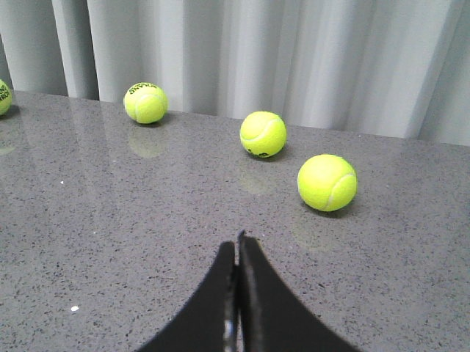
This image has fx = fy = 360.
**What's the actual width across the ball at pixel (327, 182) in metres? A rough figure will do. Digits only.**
0.07

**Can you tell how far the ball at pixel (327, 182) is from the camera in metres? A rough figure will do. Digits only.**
0.40

